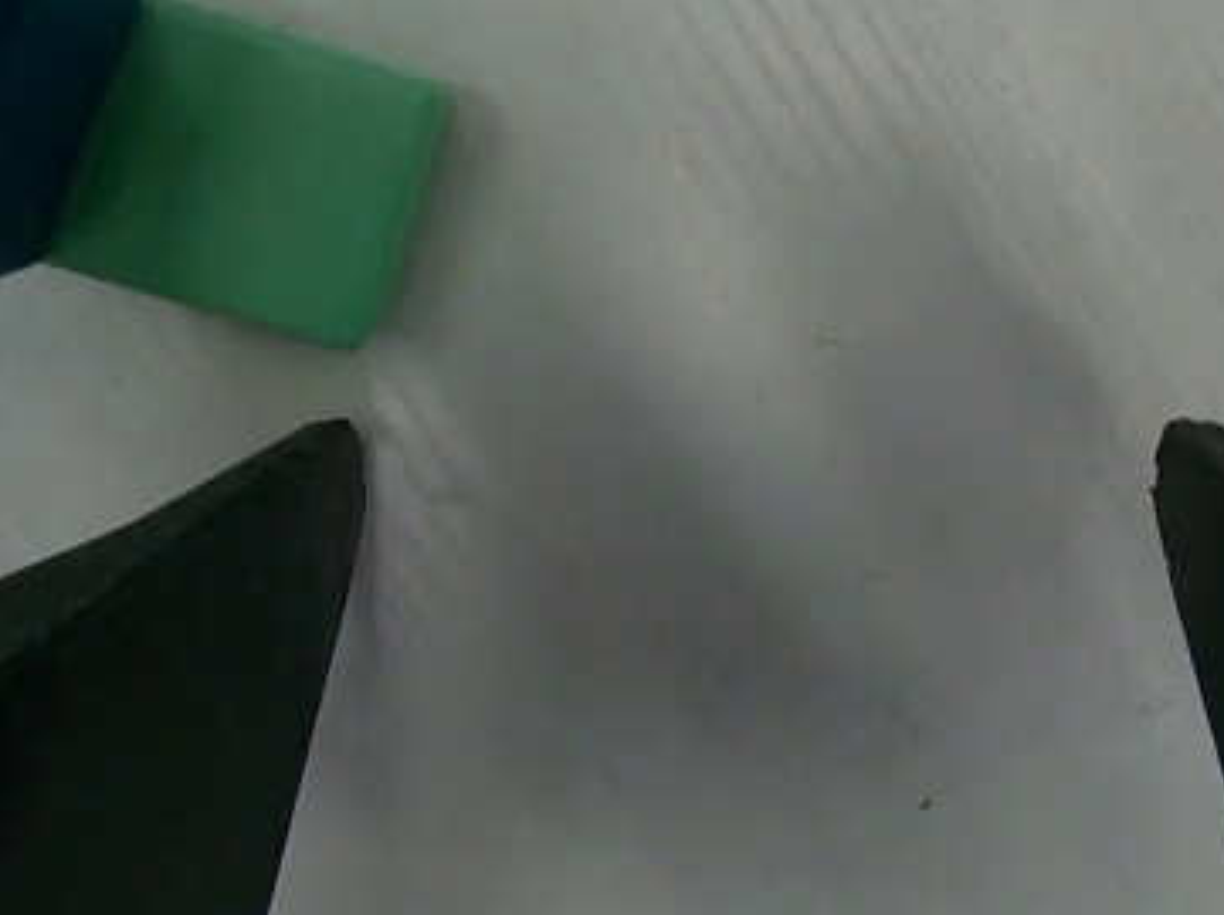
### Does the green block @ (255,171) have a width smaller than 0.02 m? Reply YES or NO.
NO.

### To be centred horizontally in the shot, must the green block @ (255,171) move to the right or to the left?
Right.

